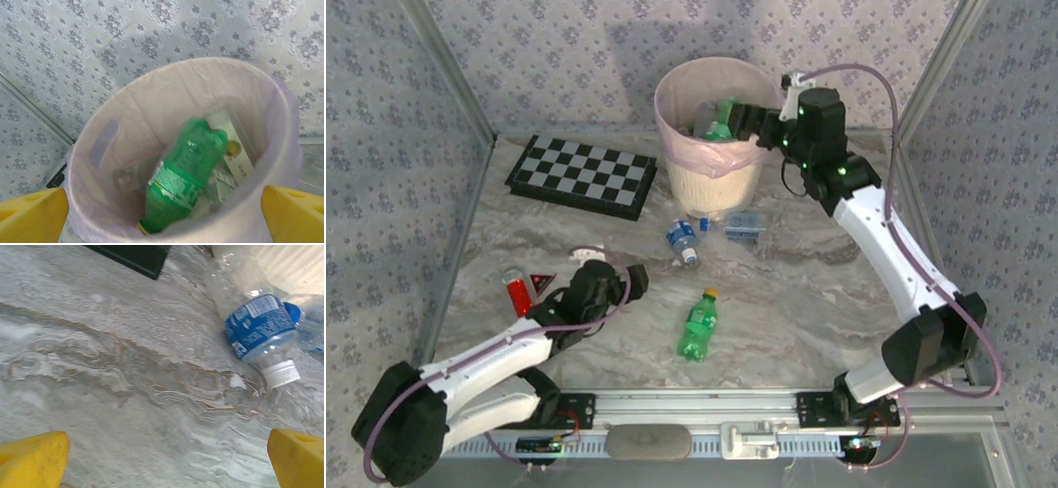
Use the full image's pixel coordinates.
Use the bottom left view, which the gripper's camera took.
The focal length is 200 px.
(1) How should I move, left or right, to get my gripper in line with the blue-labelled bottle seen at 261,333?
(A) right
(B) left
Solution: (A) right
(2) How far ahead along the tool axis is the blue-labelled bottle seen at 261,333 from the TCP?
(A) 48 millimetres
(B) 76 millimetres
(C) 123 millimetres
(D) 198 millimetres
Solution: (C) 123 millimetres
